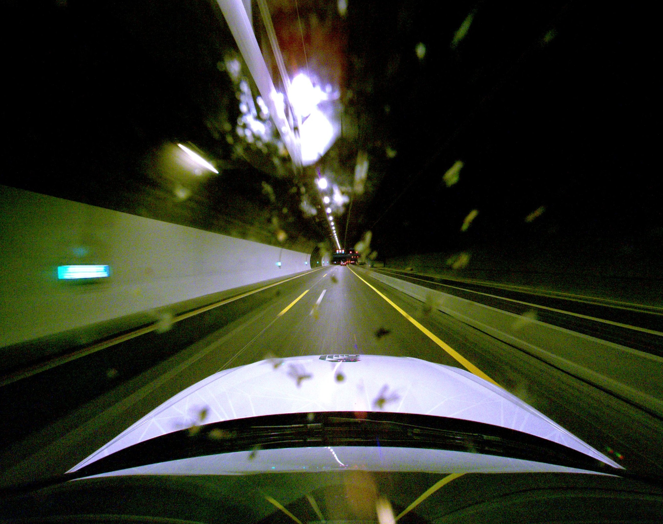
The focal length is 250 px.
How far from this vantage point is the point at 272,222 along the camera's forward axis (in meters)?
19.5

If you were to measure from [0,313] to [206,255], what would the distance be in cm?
749

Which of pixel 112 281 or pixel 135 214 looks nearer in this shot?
pixel 112 281

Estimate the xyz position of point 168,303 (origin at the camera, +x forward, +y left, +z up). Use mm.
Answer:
(8954, 6061, -1538)

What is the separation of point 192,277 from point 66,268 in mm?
5012

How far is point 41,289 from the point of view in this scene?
536 cm

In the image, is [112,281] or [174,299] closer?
[112,281]

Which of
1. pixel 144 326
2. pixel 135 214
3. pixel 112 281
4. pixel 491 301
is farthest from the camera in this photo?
pixel 491 301

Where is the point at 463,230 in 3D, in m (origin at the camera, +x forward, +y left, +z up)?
(19.86, -10.17, 2.35)

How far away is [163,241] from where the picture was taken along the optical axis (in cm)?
905

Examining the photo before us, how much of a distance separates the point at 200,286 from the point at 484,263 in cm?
1807

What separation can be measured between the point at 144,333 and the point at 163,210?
4.80 meters

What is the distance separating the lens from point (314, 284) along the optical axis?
55.7 ft

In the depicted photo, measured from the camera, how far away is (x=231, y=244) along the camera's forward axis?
14.6 m

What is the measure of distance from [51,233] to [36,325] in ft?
6.44

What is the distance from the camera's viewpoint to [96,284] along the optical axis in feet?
21.5

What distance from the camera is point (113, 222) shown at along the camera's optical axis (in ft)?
22.8

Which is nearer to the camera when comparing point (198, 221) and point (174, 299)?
point (174, 299)

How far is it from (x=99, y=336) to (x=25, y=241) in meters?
2.44

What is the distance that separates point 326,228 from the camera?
42.2 metres

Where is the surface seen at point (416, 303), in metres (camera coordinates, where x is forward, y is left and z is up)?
(8.75, -2.83, -1.48)

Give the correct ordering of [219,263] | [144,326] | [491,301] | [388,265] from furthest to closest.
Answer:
[388,265] > [219,263] > [491,301] > [144,326]

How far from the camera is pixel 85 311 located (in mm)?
6122
